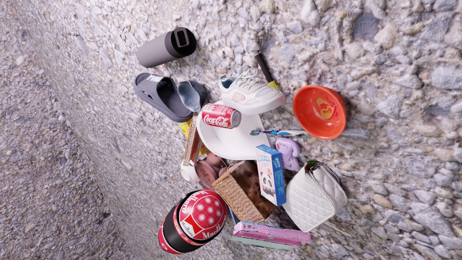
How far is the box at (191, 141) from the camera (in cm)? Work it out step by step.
Edge pixels: (196, 116), (185, 165)
Actual span parallel to the image plane ≈ 17.4 cm
Span in pixels = √((196 − 185)² + (165 − 116)²) = 50 px
Focal length ≈ 330 px
Distance = focal length × actual span ÷ span in pixels = 330 × 17.4 ÷ 50 = 114.8 cm
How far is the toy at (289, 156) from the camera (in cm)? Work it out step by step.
Edge pixels: (284, 137), (295, 171)
Actual span parallel to the image plane ≈ 9.5 cm
Span in pixels = √((295 − 284)² + (171 − 137)²) = 36 px
Distance = focal length × actual span ÷ span in pixels = 330 × 9.5 ÷ 36 = 87.1 cm
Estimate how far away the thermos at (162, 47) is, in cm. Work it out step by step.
Edge pixels: (139, 62), (194, 36)
Actual span parallel to the image plane ≈ 18.9 cm
Span in pixels = √((194 − 139)² + (62 − 36)²) = 61 px
Distance = focal length × actual span ÷ span in pixels = 330 × 18.9 ÷ 61 = 102.2 cm
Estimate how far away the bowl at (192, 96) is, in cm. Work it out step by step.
Edge pixels: (192, 80), (192, 111)
Actual span parallel to the image plane ≈ 9.9 cm
Span in pixels = 111 − 80 = 31 px
Distance = focal length × actual span ÷ span in pixels = 330 × 9.9 ÷ 31 = 105.4 cm
